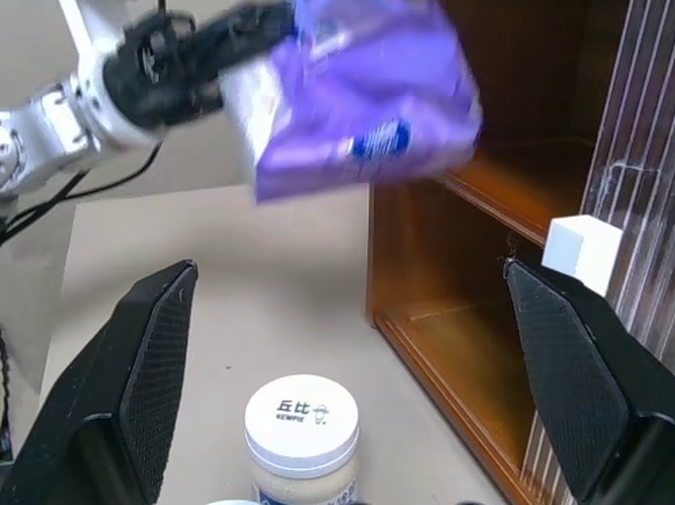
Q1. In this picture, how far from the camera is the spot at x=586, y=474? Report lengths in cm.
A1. ~7.9 centimetres.

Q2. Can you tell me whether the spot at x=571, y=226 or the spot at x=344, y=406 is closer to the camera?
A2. The spot at x=571, y=226.

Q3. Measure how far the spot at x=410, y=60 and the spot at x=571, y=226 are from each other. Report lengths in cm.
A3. ~9.8 centimetres.

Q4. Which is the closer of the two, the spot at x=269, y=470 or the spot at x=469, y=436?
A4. The spot at x=269, y=470.

